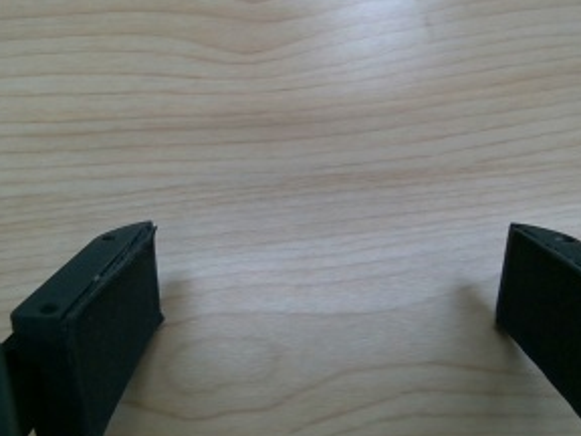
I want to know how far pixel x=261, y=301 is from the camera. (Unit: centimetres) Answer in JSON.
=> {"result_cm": 10.4}
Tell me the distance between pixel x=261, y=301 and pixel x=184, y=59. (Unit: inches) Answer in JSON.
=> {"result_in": 3.2}
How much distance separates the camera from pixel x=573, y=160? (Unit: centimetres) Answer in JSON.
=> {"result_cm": 12.2}
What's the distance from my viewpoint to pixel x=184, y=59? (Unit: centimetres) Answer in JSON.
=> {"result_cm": 13.8}
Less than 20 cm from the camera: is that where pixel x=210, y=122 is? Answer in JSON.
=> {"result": true}
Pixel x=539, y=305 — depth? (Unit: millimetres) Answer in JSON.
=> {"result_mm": 78}
